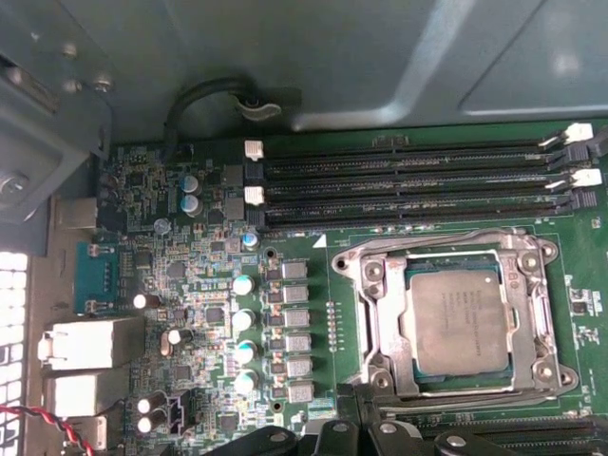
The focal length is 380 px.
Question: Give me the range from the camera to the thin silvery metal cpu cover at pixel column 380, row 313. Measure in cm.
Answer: 16.1 cm

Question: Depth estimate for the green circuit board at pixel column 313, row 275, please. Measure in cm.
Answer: 17.0 cm

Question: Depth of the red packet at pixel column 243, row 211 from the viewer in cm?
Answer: not in the image

